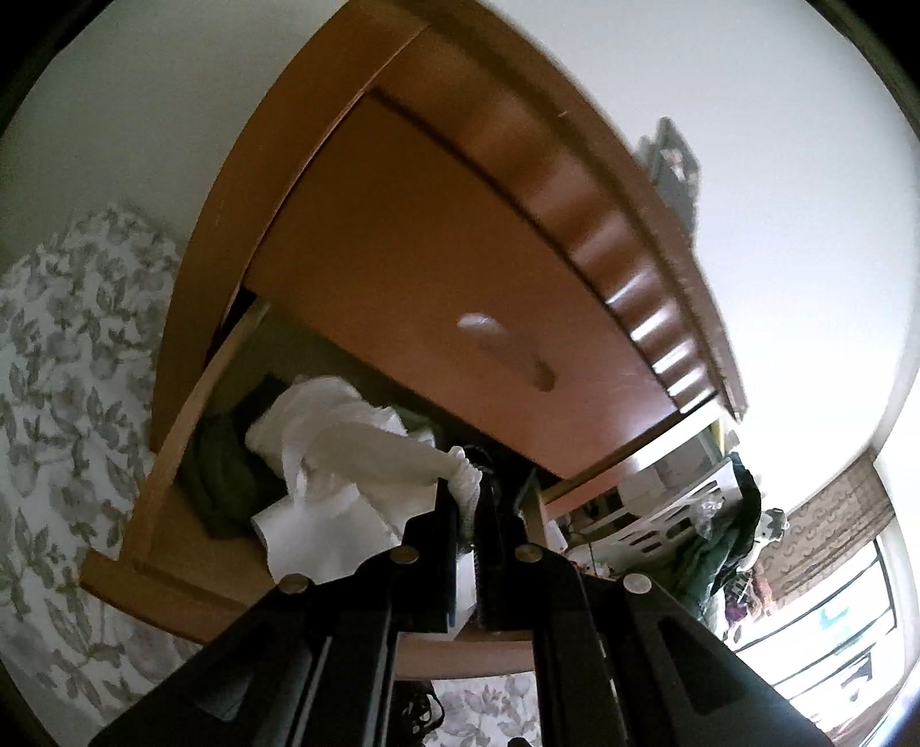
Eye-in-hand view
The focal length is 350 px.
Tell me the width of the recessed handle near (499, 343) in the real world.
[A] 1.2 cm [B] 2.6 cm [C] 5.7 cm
B
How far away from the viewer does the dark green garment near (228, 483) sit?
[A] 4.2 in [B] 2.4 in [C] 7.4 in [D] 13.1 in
C
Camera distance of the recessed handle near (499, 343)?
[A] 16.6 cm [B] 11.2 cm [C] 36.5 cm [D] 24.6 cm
D
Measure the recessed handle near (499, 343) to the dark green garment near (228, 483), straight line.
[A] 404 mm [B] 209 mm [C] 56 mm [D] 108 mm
B
